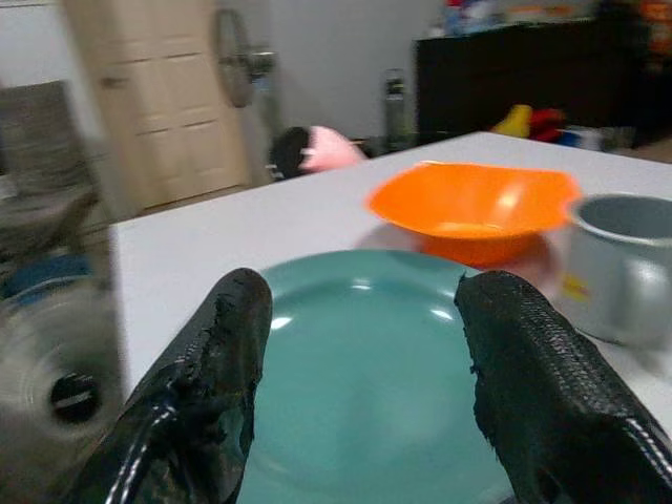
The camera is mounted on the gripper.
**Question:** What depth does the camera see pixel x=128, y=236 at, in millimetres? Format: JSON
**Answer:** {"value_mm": 537}

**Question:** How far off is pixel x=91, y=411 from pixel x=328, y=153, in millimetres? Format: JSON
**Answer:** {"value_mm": 700}

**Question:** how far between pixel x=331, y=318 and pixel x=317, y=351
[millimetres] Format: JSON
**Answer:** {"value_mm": 33}

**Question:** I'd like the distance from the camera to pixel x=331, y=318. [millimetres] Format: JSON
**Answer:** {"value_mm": 313}

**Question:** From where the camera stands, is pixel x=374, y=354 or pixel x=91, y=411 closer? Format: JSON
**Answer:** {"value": "pixel x=374, y=354"}

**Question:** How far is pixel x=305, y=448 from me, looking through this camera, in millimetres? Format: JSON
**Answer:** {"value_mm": 220}

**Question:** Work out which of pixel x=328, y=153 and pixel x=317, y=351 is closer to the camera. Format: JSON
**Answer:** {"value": "pixel x=317, y=351"}

